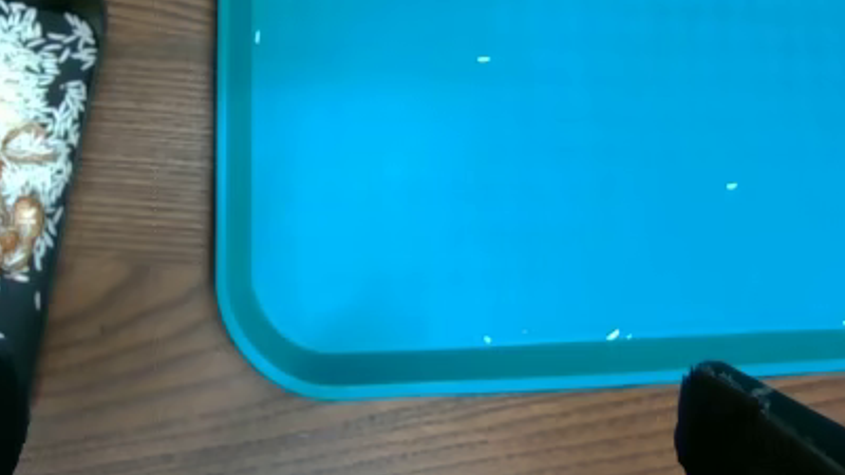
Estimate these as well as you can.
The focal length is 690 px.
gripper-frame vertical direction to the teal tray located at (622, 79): down
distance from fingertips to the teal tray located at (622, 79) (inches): 10.4
